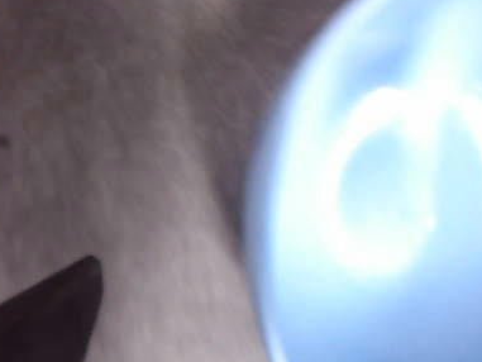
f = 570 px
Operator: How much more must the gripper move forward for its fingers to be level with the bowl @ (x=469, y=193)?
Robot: Looks like 6.9 cm.
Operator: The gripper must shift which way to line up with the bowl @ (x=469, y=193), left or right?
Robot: The bowl @ (x=469, y=193)? right.
